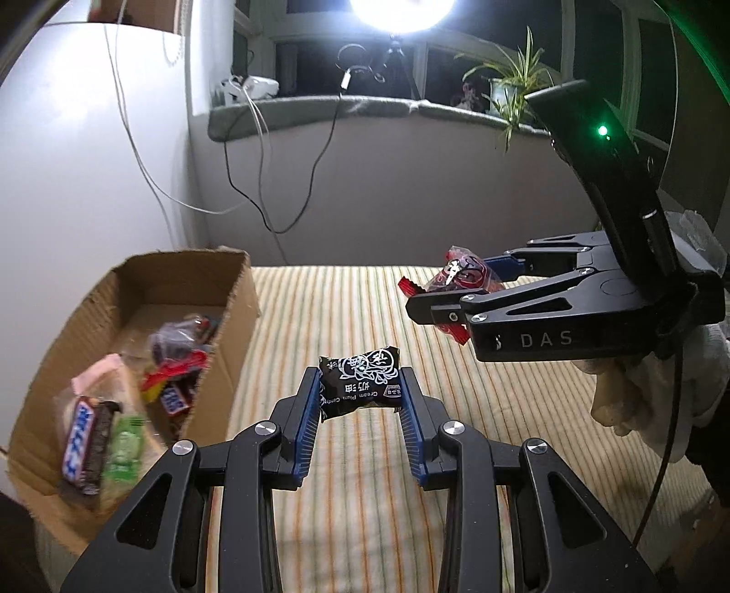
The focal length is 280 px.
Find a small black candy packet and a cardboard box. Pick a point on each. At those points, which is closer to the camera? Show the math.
Small black candy packet: at (360, 386), depth ≈ 10.8 cm
Cardboard box: at (237, 292), depth ≈ 19.0 cm
Comparison: 10.8 < 19.0
Closer: small black candy packet
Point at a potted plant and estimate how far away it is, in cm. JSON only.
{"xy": [510, 91], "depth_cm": 44.3}
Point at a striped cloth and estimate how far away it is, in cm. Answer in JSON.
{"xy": [365, 501], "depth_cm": 14.0}
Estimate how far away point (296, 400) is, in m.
0.09
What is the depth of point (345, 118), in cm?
47.5
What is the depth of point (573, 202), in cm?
63.0
